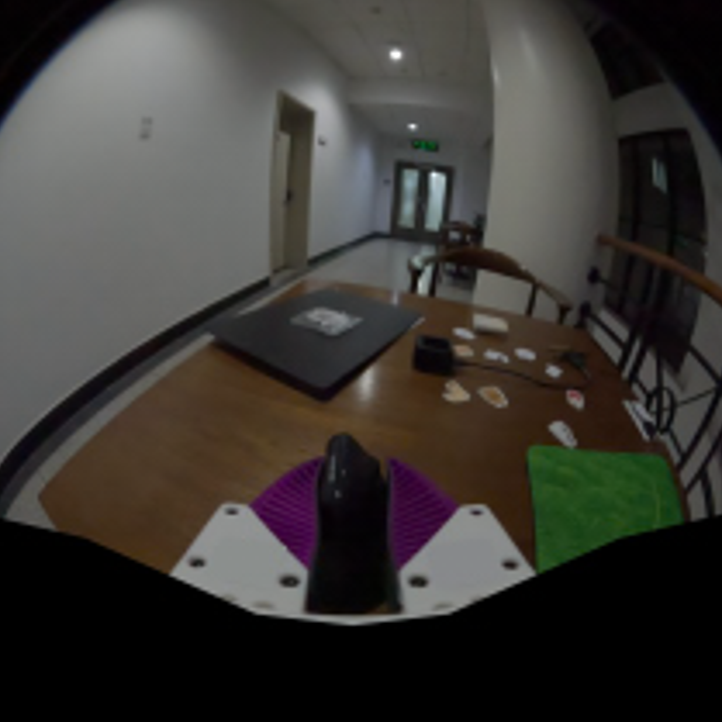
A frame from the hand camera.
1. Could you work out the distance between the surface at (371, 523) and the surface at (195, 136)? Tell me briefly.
My estimate is 2.207 m.
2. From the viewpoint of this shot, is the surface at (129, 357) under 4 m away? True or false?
true
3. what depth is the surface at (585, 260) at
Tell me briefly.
I'd estimate 1.114 m.
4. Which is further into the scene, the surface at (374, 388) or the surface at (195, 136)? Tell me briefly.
Probably the surface at (195, 136).
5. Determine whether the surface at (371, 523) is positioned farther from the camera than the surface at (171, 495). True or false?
false
